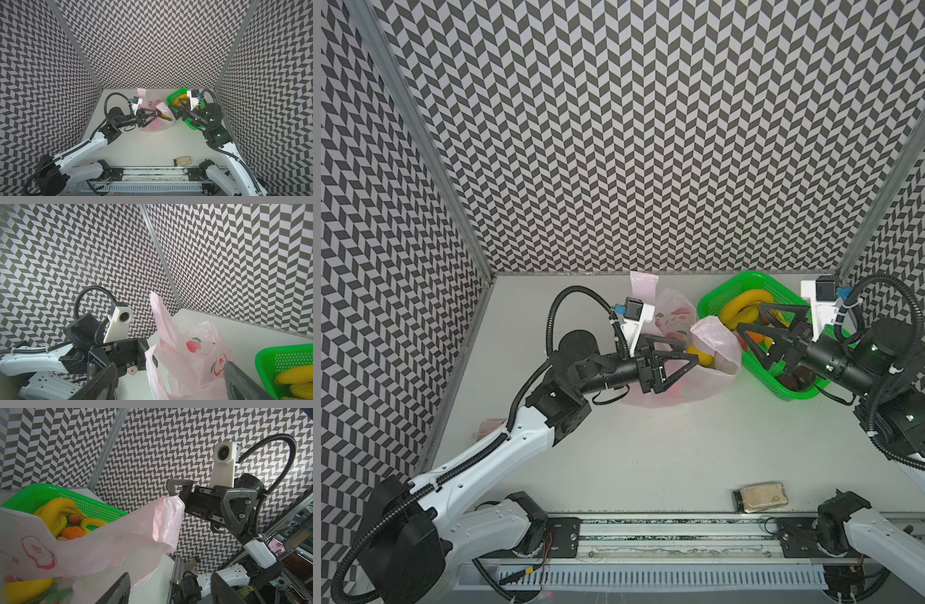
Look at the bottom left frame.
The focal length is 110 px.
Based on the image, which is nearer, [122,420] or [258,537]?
[258,537]

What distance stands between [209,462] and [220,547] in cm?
48.6

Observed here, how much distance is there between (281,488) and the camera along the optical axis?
0.568 m

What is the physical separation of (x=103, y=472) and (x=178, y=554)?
718 millimetres

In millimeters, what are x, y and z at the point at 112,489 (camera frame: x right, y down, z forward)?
(-373, -158, 728)

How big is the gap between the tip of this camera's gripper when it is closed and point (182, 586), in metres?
0.412

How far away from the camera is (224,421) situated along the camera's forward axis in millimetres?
535

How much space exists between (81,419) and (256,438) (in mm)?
795

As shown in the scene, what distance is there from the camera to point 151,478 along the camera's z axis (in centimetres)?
66.4

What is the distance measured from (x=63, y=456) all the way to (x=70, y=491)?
7.67 inches

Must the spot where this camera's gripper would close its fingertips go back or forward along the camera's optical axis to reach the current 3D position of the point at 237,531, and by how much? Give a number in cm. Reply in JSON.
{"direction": "forward", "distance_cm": 7.0}

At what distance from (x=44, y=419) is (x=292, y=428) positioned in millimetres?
1003

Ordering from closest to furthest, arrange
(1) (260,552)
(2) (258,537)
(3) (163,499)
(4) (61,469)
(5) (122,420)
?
1. (3) (163,499)
2. (2) (258,537)
3. (1) (260,552)
4. (4) (61,469)
5. (5) (122,420)

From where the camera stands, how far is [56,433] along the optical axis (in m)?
0.431

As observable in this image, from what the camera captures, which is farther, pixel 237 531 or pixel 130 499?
pixel 130 499

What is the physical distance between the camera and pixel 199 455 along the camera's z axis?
589mm

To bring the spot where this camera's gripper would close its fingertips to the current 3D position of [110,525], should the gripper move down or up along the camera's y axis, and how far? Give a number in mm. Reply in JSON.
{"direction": "up", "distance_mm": 39}

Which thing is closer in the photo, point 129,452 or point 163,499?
point 163,499

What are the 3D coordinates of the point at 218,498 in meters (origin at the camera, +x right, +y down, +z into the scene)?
(0.094, -0.031, 0.209)

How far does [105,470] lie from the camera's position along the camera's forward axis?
0.700m

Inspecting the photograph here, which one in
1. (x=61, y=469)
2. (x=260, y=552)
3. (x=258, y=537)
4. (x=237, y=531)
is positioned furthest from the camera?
(x=61, y=469)

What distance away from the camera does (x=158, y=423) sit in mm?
582

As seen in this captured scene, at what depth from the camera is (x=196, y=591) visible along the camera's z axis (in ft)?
1.326

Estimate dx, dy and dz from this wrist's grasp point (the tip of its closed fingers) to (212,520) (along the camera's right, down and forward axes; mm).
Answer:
(83, -43, 115)

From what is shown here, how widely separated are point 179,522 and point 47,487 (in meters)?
0.512

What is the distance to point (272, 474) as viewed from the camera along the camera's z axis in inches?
22.03

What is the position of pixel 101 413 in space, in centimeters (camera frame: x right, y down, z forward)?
(-31.7, -44.5, 51.6)
